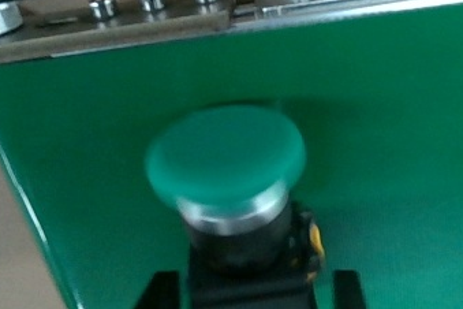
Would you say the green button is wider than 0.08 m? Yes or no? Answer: no
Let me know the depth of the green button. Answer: 0.136 m
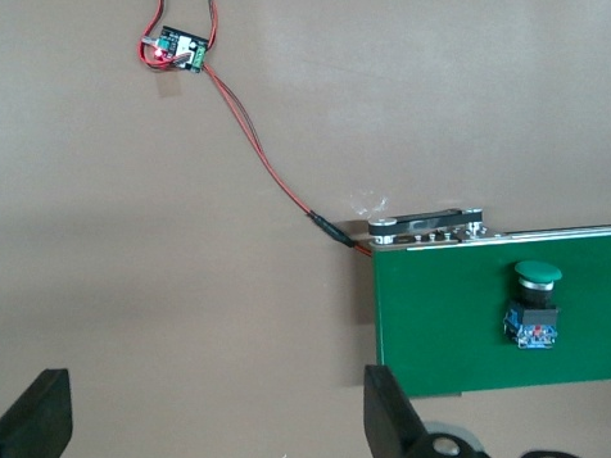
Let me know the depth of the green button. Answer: 0.464 m
